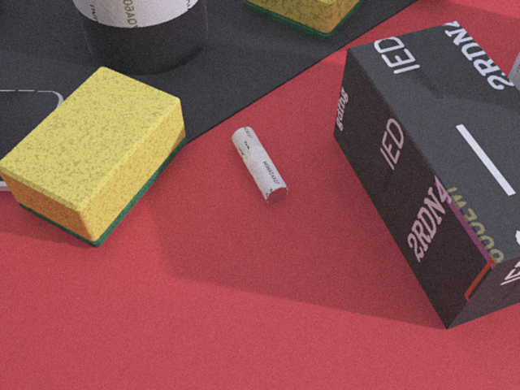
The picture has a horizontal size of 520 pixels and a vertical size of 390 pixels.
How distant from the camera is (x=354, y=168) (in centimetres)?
32.5

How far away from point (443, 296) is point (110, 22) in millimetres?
252

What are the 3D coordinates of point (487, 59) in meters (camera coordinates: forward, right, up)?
(0.281, 0.118, 0.070)

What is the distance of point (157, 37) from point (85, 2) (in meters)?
0.047

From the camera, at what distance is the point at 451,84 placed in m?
0.270

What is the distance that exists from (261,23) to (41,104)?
0.168 metres

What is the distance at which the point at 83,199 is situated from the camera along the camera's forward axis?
266 millimetres

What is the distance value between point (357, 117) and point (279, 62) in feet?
0.335

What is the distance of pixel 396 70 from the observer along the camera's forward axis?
276mm

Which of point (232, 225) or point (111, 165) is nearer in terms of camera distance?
point (111, 165)

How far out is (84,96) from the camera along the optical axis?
307 mm

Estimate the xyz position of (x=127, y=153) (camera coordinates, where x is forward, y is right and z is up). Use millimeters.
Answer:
(284, -69, 21)

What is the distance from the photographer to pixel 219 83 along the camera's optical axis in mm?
369

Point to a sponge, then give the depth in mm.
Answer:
[96, 155], 282 mm

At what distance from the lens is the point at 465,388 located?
25.4cm

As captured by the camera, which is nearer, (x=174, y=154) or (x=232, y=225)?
(x=232, y=225)

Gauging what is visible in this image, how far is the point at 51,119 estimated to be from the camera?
0.974 feet

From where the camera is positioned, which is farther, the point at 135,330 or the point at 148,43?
the point at 148,43
